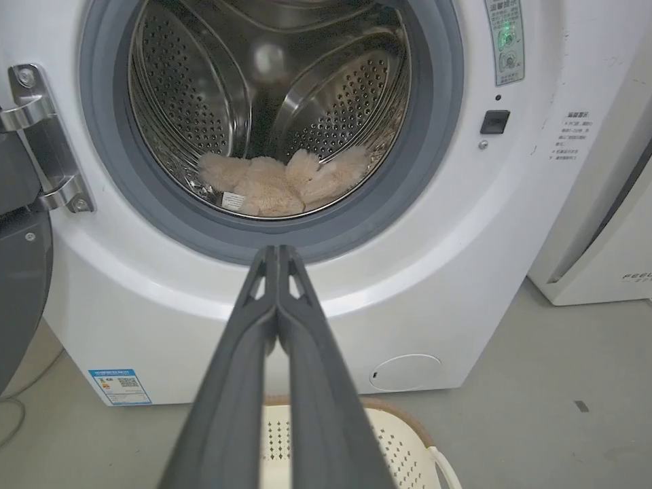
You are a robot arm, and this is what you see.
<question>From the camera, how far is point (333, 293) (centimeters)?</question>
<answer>I'd estimate 44.6 centimeters.</answer>
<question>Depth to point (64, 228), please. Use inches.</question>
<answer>The camera is 12.6 inches from point (64, 228).</answer>
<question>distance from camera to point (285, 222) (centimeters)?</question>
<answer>It's 46.0 centimeters away.</answer>
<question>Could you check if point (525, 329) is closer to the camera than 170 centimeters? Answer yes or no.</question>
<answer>Yes.</answer>
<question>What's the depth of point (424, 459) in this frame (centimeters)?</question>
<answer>Close to 41.6 centimeters.</answer>
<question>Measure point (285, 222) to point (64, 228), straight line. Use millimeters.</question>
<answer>Estimated: 262 millimeters.</answer>
